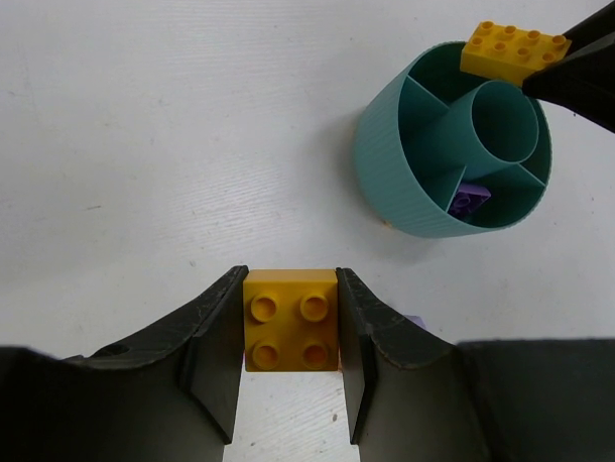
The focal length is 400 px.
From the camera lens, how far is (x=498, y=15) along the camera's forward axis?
18.13 inches

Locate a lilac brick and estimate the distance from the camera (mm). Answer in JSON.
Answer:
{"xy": [470, 199], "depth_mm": 312}

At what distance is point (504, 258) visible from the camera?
413mm

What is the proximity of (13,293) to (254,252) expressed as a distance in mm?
171

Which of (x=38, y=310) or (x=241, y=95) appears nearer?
(x=38, y=310)

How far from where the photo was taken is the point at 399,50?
0.405 metres

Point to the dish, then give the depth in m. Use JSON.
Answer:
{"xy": [404, 178], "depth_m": 0.283}

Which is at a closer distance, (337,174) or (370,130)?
(370,130)

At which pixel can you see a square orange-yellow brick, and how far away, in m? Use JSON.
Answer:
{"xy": [291, 321], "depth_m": 0.129}

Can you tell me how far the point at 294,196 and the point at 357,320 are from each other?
25.9 centimetres

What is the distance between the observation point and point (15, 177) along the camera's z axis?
27.7 centimetres

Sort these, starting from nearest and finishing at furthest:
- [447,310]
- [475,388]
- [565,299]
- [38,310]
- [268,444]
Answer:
[475,388]
[38,310]
[268,444]
[447,310]
[565,299]

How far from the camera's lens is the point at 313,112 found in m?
0.362

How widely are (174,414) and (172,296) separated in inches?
9.79

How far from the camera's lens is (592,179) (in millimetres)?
475

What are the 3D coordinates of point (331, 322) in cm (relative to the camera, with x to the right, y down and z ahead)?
(0.8, 3.0, 12.9)

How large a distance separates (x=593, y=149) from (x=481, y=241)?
0.720 feet

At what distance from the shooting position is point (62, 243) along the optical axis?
281 mm

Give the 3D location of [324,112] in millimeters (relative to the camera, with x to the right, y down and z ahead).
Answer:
(15, -110, 366)

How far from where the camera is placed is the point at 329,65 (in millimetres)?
375
